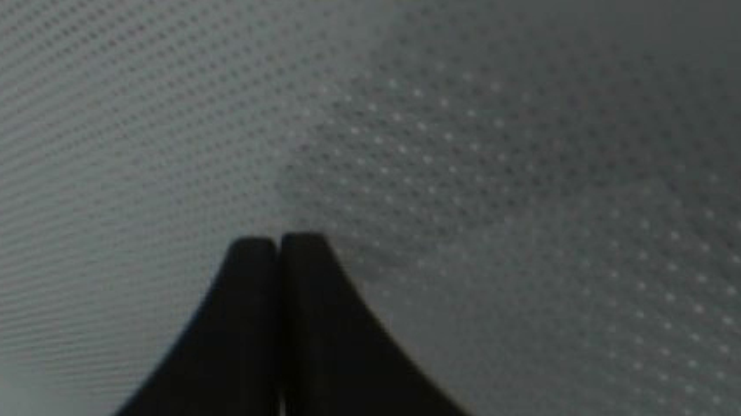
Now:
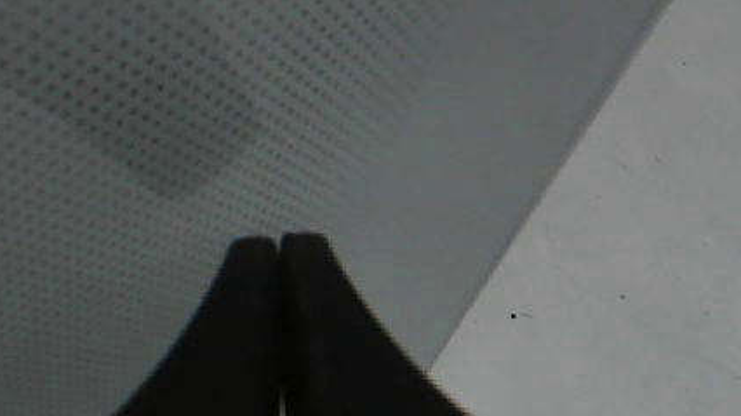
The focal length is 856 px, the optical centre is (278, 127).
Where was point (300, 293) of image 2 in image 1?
on the gripper
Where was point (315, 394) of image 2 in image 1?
on the gripper
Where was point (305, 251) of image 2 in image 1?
on the gripper
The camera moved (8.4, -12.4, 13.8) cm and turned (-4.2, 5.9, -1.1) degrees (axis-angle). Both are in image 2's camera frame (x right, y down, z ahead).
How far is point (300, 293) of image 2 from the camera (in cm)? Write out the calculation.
Same point in image 1: it moves with the camera, so can't triangulate
Depth by eye ≈ 10.0 cm
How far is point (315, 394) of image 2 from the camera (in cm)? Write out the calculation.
Same point in image 1: it moves with the camera, so can't triangulate
Depth by eye ≈ 8.0 cm
